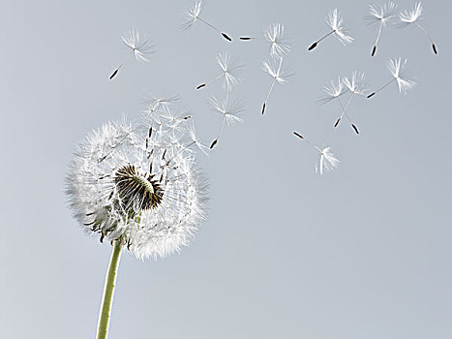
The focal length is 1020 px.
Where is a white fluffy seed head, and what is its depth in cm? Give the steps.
Position in the image: (137, 187)
Opposite edges: (87, 137), (190, 237)
Size in the image = sqrt((190 - 87)**2 + (237 - 137)**2) = 144 px
True size ~ 4.4 cm
Distance = focal length * true size / size in the image = 1020 * 4.4 / 144 = 31.2 cm
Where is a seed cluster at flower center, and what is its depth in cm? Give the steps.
Position in the image: (137, 189)
Opposite edges: (116, 171), (157, 205)
Size in the image = sqrt((157 - 116)**2 + (205 - 171)**2) = 53 px
True size ~ 1.6 cm
Distance = focal length * true size / size in the image = 1020 * 1.6 / 53 = 30.8 cm
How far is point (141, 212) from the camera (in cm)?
30.5
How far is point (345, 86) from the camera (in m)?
0.285
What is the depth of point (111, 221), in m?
0.297
